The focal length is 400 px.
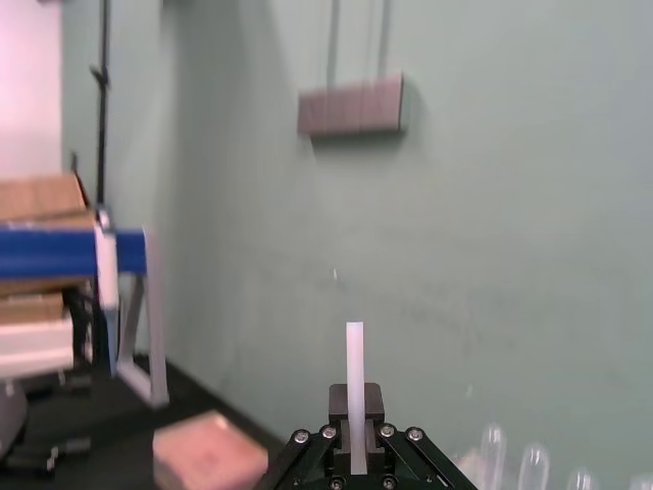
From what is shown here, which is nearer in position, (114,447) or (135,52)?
(114,447)

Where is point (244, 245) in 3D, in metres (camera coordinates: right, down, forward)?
(-0.231, -0.016, 1.080)

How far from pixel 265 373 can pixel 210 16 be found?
1.026 meters

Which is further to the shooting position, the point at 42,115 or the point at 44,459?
the point at 42,115

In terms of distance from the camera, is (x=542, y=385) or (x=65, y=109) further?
(x=65, y=109)

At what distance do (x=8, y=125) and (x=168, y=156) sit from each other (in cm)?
147.2

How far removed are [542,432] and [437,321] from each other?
0.730ft

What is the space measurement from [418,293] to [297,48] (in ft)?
2.050

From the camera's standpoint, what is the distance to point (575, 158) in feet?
1.795

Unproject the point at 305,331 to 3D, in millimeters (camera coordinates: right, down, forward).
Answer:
(-57, 183, 924)

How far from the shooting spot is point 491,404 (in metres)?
0.635

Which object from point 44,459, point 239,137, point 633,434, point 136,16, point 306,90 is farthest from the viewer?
point 136,16

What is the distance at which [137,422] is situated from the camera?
59.0cm

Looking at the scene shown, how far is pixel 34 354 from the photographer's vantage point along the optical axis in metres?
1.508

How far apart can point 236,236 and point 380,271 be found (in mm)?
490

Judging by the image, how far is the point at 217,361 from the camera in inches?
46.74

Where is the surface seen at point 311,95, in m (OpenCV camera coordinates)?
(-0.040, -0.331, 0.850)

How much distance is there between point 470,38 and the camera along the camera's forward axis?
64.4 cm

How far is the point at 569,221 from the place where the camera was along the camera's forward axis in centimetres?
55.5

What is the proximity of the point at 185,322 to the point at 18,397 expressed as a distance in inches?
38.36

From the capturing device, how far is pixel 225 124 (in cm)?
112.7

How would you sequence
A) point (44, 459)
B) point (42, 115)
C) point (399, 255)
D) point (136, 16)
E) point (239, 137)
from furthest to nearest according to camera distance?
point (42, 115) > point (136, 16) > point (239, 137) > point (399, 255) > point (44, 459)

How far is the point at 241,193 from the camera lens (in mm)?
1085
